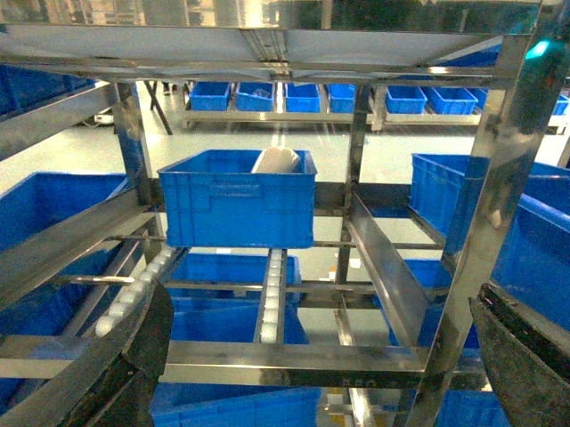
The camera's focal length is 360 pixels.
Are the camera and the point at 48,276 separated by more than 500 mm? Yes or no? yes
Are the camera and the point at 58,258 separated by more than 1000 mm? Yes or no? no
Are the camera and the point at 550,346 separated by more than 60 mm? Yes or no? yes
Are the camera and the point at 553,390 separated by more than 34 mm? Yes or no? yes
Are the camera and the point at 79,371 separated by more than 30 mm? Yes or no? yes
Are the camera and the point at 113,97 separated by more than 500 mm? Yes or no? yes
